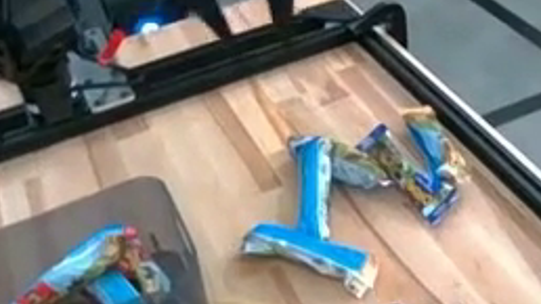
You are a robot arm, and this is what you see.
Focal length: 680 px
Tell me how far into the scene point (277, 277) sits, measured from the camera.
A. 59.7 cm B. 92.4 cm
A
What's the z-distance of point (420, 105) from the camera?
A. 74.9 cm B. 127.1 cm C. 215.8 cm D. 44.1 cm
A
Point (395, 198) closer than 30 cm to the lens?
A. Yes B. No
B
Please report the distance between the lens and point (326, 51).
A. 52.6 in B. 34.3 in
B
